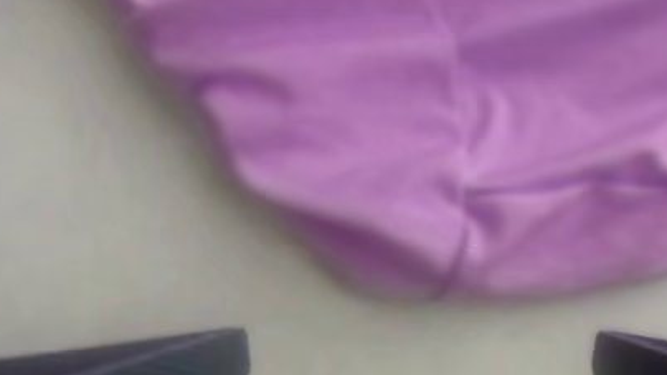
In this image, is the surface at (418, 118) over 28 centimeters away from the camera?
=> No
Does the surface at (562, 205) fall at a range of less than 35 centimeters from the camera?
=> Yes
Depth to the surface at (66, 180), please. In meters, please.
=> 0.175 meters
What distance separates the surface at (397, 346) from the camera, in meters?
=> 0.166 meters
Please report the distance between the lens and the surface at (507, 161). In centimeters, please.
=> 15.1 centimeters
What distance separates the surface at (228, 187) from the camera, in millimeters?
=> 170 millimeters
